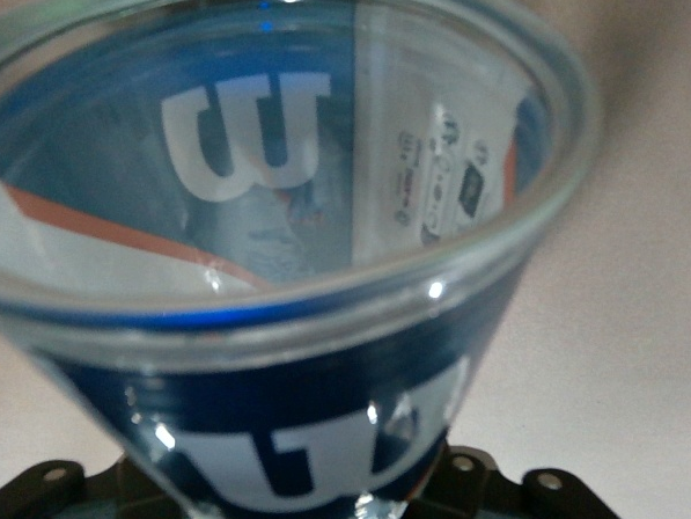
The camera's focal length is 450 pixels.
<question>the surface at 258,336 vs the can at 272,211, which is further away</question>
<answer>The surface at 258,336</answer>
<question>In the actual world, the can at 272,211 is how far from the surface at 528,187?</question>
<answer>7.2 centimetres</answer>
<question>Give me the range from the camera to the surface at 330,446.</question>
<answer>9.8 centimetres</answer>
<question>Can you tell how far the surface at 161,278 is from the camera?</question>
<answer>14.9 centimetres</answer>
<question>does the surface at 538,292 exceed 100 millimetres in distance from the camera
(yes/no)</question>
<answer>Yes</answer>
